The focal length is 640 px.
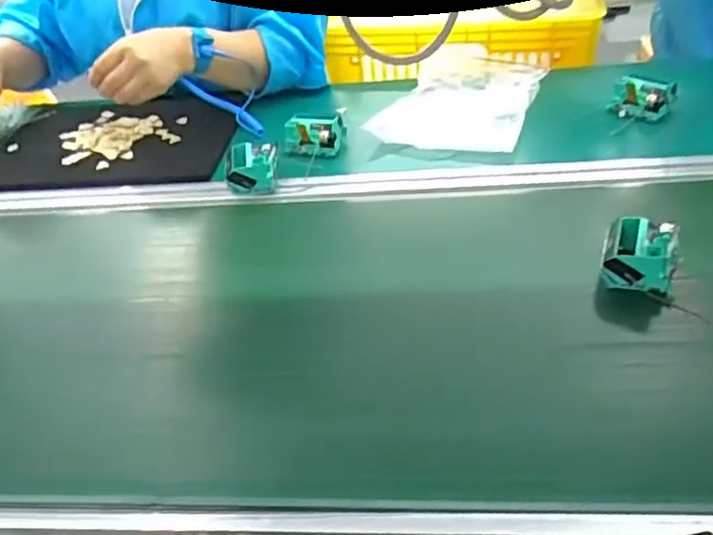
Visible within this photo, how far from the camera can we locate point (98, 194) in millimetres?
820

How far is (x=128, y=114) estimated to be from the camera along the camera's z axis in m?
0.977

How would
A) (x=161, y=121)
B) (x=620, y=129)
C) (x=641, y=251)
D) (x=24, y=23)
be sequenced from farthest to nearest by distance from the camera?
1. (x=24, y=23)
2. (x=161, y=121)
3. (x=620, y=129)
4. (x=641, y=251)

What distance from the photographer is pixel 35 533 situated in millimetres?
458

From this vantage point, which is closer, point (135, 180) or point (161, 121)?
point (135, 180)

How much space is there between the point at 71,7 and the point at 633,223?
2.948 ft

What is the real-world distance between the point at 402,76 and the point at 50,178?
0.585 m

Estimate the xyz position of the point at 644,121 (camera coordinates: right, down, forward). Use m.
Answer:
(0.374, -0.190, 0.835)

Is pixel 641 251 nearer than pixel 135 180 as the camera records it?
Yes

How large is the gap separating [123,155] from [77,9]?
0.316 metres

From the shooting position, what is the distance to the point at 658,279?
1.859 ft

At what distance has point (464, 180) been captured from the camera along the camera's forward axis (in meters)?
0.795

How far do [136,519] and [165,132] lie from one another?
60.0 cm

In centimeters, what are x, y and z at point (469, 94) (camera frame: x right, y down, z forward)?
(16.5, -25.3, 93.8)

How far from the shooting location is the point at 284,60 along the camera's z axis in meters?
0.952

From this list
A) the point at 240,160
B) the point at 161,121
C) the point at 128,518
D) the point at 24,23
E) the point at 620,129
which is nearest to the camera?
the point at 128,518

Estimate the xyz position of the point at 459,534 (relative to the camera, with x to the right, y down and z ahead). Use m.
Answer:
(0.068, 0.177, 0.427)

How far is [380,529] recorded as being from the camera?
17.44 inches

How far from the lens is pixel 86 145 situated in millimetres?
909

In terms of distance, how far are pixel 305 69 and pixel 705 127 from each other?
0.666 m

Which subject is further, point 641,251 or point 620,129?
point 620,129

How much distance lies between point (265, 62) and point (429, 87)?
0.807 ft

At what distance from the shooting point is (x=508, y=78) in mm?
967
